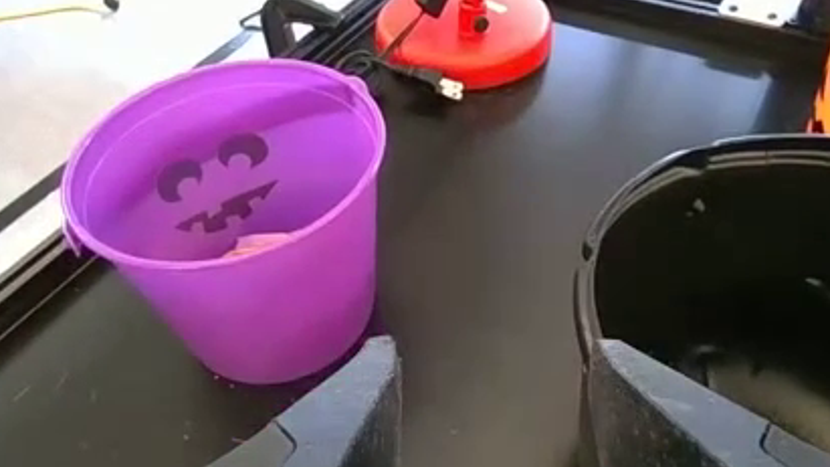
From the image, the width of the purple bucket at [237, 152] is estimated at 13.5 centimetres.
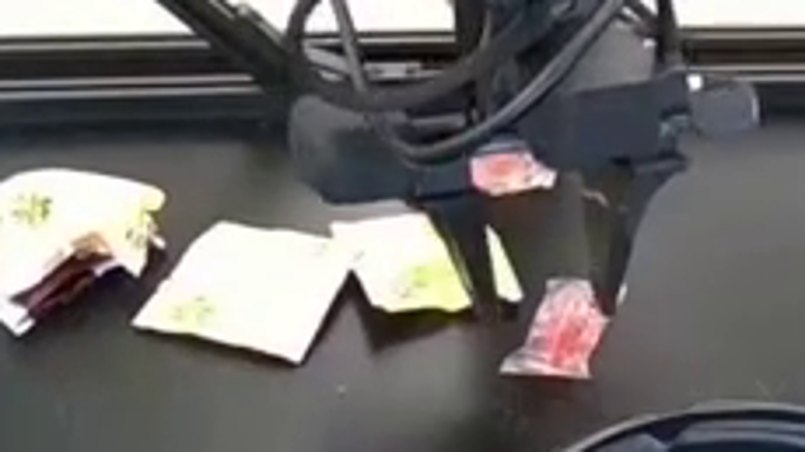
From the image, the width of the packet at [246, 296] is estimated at 7.7 centimetres.
